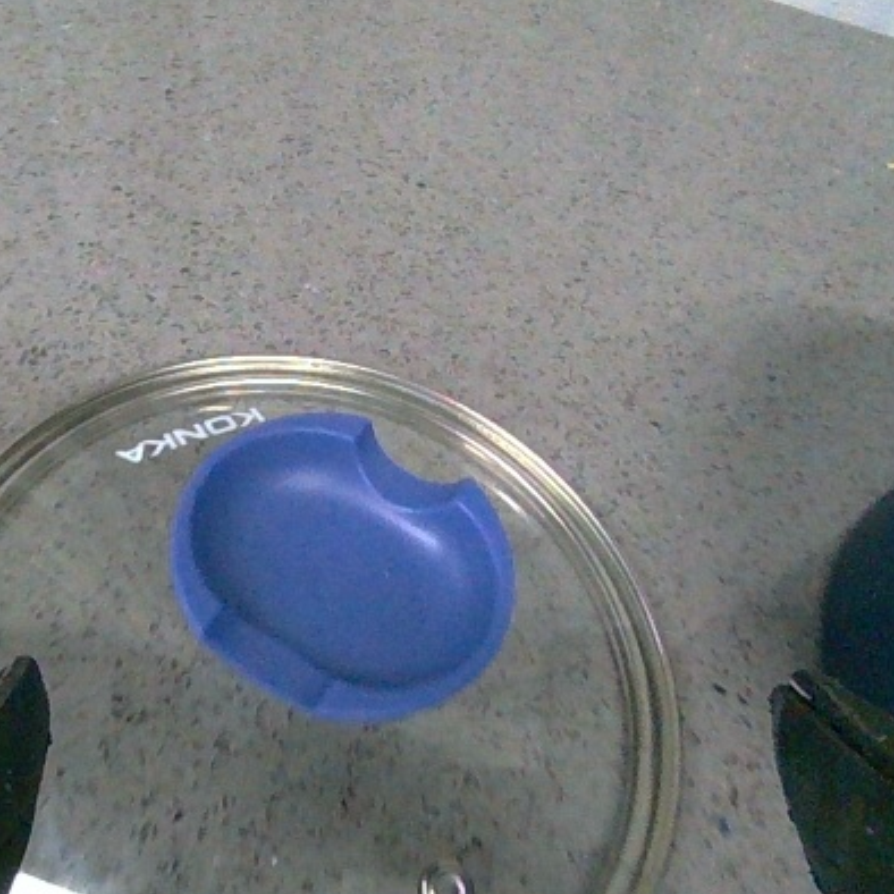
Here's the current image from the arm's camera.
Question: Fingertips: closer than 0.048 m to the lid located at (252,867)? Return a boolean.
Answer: False

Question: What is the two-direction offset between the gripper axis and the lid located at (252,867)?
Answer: 0.021 m to the left and 0.076 m down

